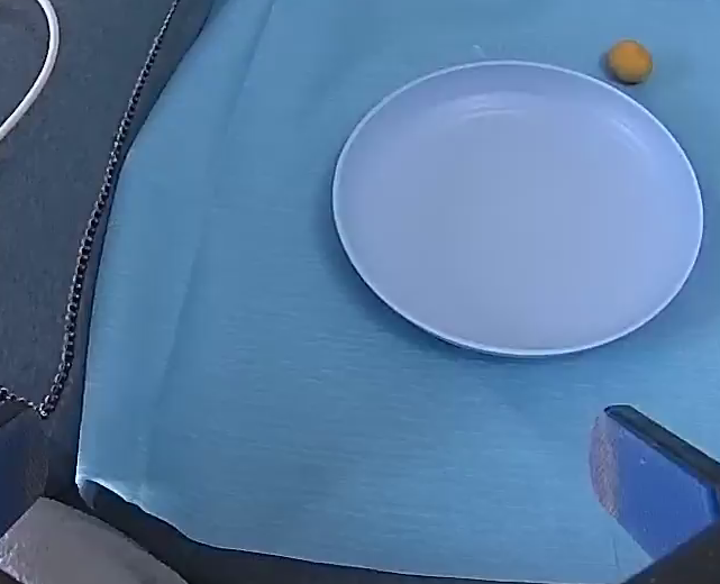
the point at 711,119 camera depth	18.7 inches
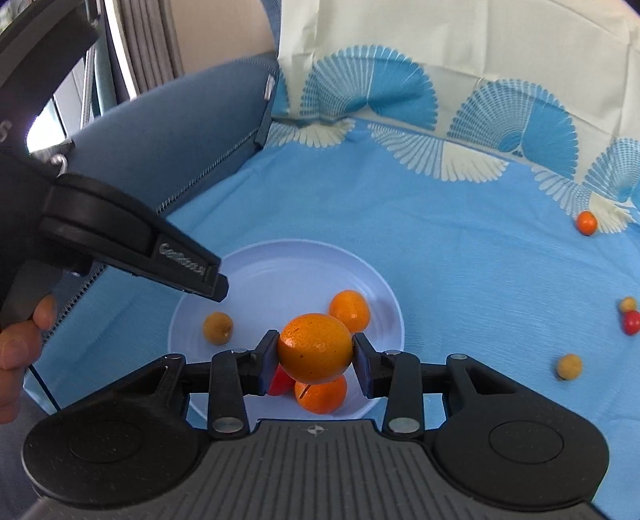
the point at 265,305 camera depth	10.7 inches
